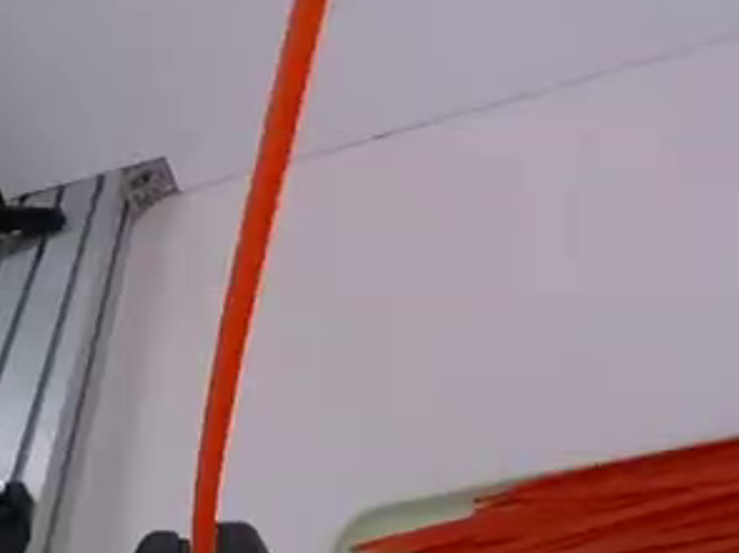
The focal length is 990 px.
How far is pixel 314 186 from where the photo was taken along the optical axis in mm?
821

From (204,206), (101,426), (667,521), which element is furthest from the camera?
(204,206)

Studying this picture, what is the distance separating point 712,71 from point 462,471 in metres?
0.437

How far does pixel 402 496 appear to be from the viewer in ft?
1.756

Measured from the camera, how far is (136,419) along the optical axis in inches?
24.94

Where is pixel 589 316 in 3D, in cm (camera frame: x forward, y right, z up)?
(61.6, 12.8, -2.3)

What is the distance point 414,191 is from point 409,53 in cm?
12.7

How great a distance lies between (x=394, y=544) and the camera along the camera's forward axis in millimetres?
509

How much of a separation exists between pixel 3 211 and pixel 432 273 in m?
0.367

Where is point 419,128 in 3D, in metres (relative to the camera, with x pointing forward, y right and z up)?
(0.858, 0.041, 0.127)

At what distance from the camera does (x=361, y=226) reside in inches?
29.64

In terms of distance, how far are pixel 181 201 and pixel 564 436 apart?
1.433ft

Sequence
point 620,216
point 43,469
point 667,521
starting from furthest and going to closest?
point 620,216 > point 43,469 > point 667,521

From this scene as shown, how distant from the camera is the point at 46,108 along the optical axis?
32.20 inches

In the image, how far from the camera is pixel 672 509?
48.5cm

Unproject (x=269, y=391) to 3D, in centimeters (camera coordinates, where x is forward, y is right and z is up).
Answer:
(62.5, -6.4, -7.2)

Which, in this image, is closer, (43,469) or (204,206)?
(43,469)

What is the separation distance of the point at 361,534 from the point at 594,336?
184 millimetres

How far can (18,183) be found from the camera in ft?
2.810

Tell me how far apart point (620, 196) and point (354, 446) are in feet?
0.885

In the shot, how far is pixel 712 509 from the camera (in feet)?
1.584

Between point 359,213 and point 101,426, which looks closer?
point 101,426

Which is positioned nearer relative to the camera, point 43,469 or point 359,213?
point 43,469
